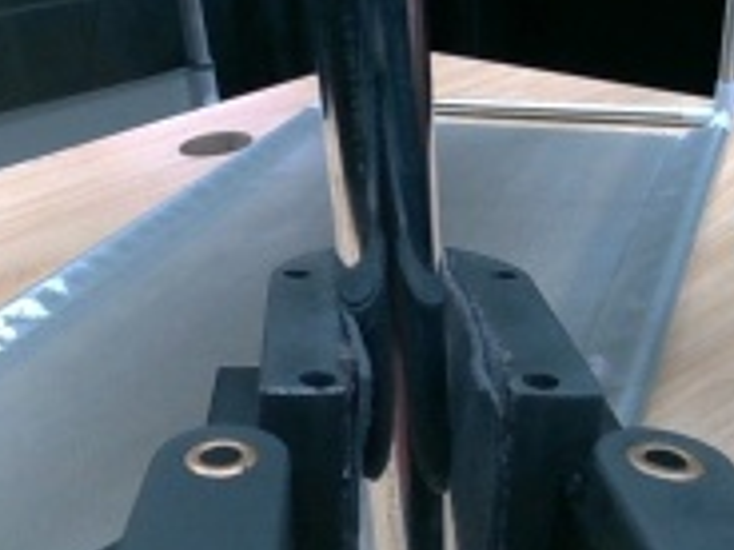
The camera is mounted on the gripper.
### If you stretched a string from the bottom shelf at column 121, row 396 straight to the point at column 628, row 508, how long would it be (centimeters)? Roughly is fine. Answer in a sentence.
The 3D distance between the bottom shelf at column 121, row 396 and the point at column 628, row 508 comes to 28 centimeters.

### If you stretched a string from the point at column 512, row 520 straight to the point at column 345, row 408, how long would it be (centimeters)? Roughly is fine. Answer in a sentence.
The 3D distance between the point at column 512, row 520 and the point at column 345, row 408 comes to 2 centimeters.

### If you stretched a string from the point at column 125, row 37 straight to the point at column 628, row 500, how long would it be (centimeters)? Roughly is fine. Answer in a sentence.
The 3D distance between the point at column 125, row 37 and the point at column 628, row 500 comes to 195 centimeters.

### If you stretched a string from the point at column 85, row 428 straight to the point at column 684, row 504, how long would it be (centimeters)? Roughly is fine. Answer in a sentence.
The 3D distance between the point at column 85, row 428 and the point at column 684, row 504 comes to 27 centimeters.

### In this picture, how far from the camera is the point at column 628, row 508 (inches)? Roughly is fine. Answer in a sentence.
Relative to the camera, the point at column 628, row 508 sits at a depth of 3 inches.

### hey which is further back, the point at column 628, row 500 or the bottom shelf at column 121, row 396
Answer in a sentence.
Between the bottom shelf at column 121, row 396 and the point at column 628, row 500, the one that lies farther from the camera is the bottom shelf at column 121, row 396.

